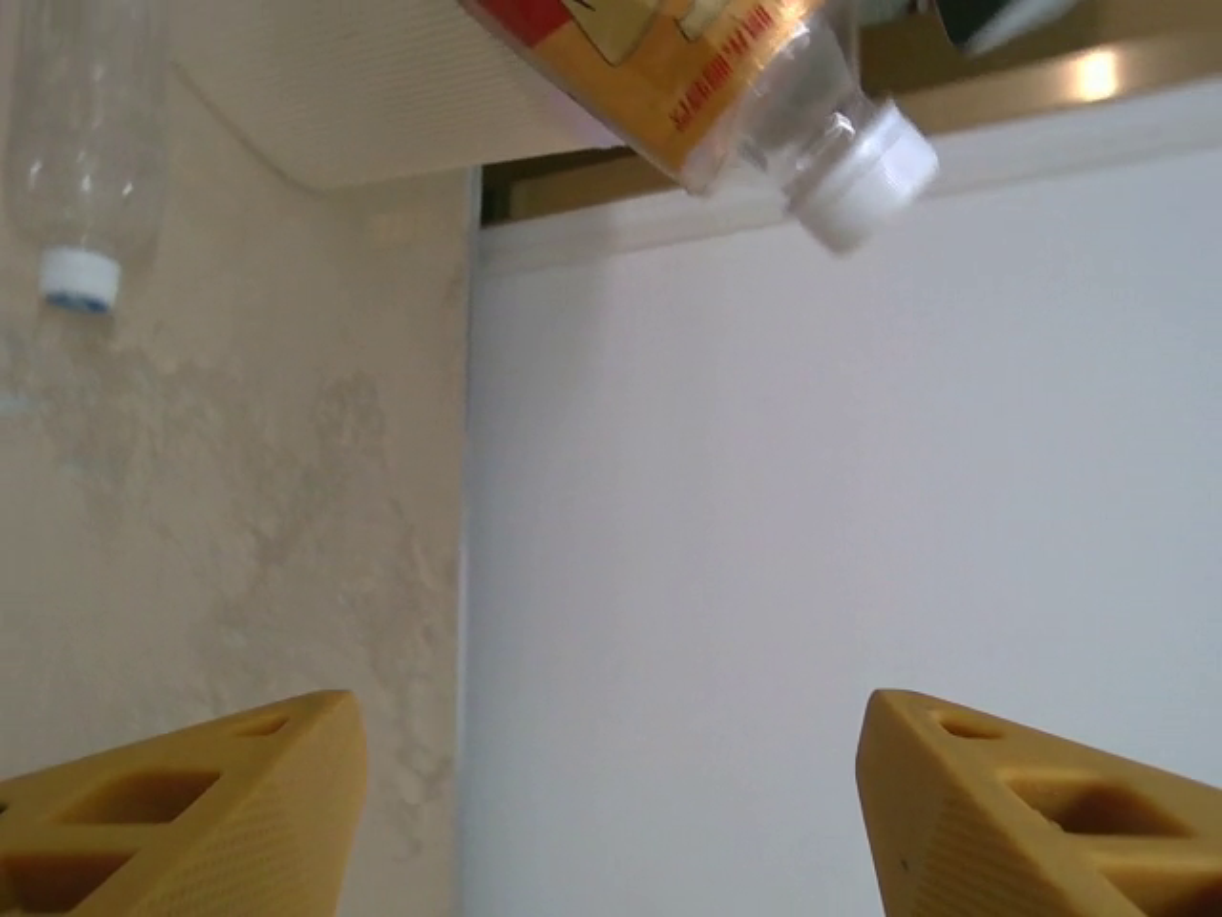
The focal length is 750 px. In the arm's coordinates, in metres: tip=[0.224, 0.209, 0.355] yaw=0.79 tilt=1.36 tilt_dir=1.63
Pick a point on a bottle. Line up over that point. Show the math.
Bottle: pixel (86, 123)
Going straight down, the gripper lands: left of the picture
Offset right in the picture: about 0.086 m
Offset up in the picture: about 0.260 m
Picture right, in the arm's axes = (cos(yaw), sin(yaw)) = (cos(0.79), sin(0.79)) = (0.704, 0.710)
Picture up, in the arm's axes = (-sin(yaw), cos(yaw)) = (-0.710, 0.704)
Move = offset right * picture right + offset up * picture up = 0.086 * (0.704, 0.710) + 0.260 * (-0.710, 0.704) = (-0.124, 0.244) m
New position = tip + move = (0.224, 0.209) + (-0.124, 0.244) = (0.100, 0.453) m
Distance to move = sqrt((-0.124)^2 + 0.244^2) = 0.274 m
Lined up before moving (within 0.02 m)? 0.274 >= 0.02, so no
